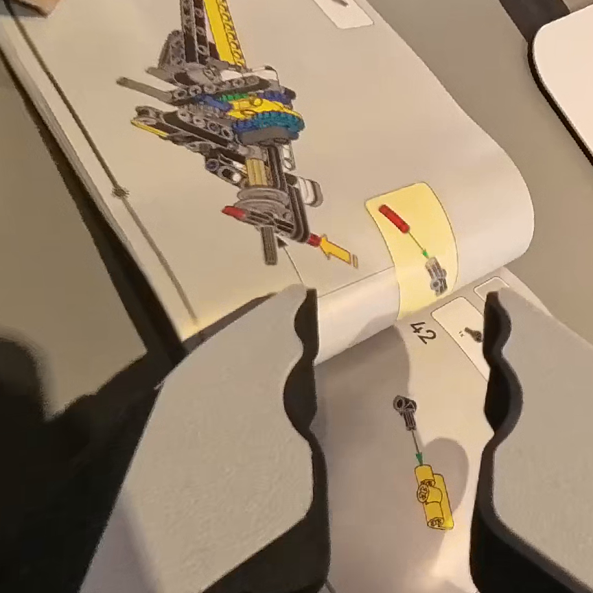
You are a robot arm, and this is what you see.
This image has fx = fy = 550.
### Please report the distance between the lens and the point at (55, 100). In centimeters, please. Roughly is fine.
Looks like 17 centimeters.

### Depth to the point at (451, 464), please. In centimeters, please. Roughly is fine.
Close to 16 centimeters.

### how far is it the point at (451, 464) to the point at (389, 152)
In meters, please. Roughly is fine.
I get 0.10 meters.

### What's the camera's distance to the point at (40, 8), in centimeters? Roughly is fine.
About 19 centimeters from the camera.

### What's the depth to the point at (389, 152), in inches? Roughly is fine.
The camera is 7 inches from the point at (389, 152).

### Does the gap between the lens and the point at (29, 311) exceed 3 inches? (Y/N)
Y

